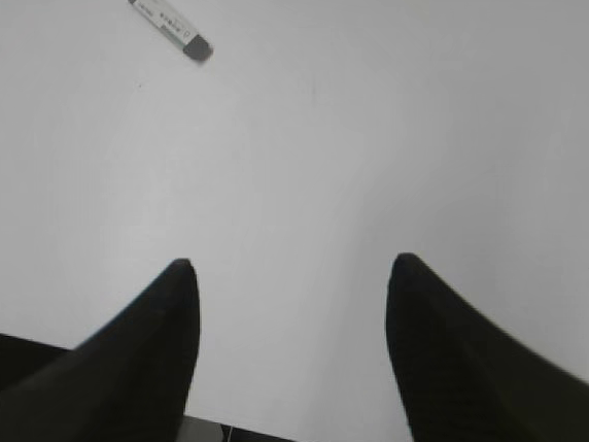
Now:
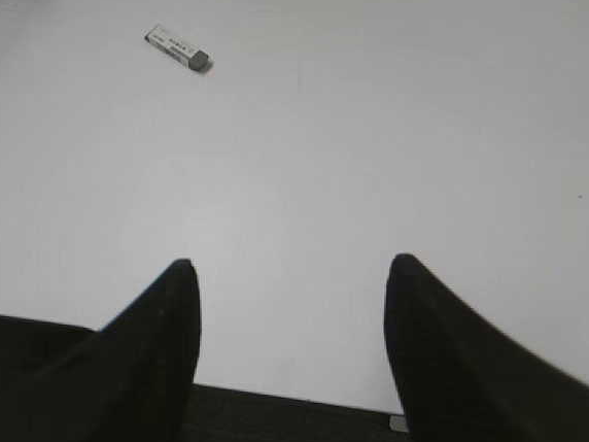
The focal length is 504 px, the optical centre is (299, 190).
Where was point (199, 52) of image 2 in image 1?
[196, 37]
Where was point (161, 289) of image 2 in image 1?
on the gripper
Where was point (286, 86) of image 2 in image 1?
[298, 94]
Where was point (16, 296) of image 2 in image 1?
[3, 315]
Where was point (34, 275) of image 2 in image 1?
[19, 295]
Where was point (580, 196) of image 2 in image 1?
[586, 271]
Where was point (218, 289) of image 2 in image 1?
[208, 329]
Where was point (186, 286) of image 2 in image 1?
on the gripper
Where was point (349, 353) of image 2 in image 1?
[328, 405]
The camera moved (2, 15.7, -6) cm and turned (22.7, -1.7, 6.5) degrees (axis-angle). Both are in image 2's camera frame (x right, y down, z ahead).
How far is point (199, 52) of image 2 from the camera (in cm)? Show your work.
In image 1: (196, 37)
Lens distortion: small
Without the rotation = (196, 37) rotated by (-22.7, 1.7, -6.5) degrees = (210, 252)
Shift in y = 252 - 52 = 200 px
Pixels from centre = 252 - 190 = 62 px
Depth = (focal length * move down - pixels from centre * move ahead) / shift = (504 * 15.7 - 62 * (-6)) / 200 = (7912.8 - (-372)) / 200 = 8284.8 / 200 = 41.4 cm
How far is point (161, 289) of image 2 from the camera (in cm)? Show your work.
In image 1: it moves with the camera, so can't triangulate
Estimated depth ~ 10.0 cm
